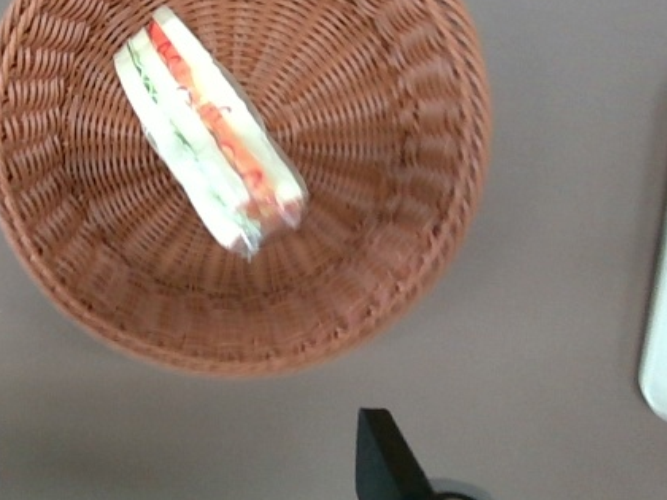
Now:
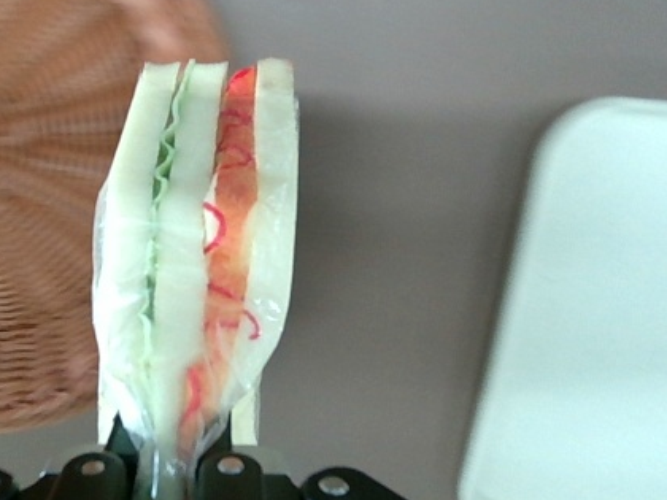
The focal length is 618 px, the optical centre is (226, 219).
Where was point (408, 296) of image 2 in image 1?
[591, 223]
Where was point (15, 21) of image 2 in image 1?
[287, 37]
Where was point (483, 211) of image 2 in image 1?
[648, 148]
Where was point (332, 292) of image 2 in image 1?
[531, 228]
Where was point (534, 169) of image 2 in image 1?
out of view
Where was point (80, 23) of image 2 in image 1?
[340, 33]
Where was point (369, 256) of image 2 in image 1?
[559, 195]
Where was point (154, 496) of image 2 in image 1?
moved
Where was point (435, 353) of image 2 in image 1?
[614, 268]
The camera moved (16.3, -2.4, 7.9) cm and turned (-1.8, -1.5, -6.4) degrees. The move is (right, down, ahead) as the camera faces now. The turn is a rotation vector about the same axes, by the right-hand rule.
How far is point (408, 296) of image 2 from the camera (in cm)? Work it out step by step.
Match in image 1: (591, 223)
Lens distortion: small
Without the rotation = (591, 223) rotated by (1.8, 1.5, 6.4) degrees = (611, 246)
Shift in x = 611 - 408 = 203 px
Pixels from centre = 611 - 226 = 385 px
Depth = (focal length · move right - pixels from centre · move ahead) / shift = (618 · 16.3 - 385 · 7.9) / 203 = (10073.4 - 3041.5) / 203 = 7031.9 / 203 = 34.6 cm
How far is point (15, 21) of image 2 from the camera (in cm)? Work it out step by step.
Match in image 1: (287, 37)
Lens distortion: small
Without the rotation = (287, 37) rotated by (1.8, 1.5, 6.4) degrees = (325, 24)
Shift in x = 325 - 15 = 310 px
Pixels from centre = 325 - 226 = 99 px
Depth = (focal length · move right - pixels from centre · move ahead) / shift = (618 · 16.3 - 99 · 7.9) / 310 = (10073.4 - 782.1) / 310 = 9291.3 / 310 = 30.0 cm
